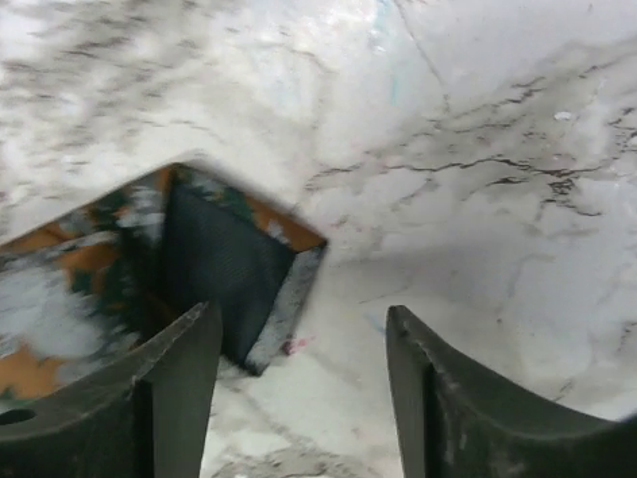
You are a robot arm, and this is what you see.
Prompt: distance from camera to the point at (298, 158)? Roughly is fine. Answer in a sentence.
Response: I'd say 16 cm.

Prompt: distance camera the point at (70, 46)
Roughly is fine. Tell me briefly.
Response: Close to 18 cm.

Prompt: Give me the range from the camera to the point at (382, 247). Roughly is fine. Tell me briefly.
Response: 16 cm or so.

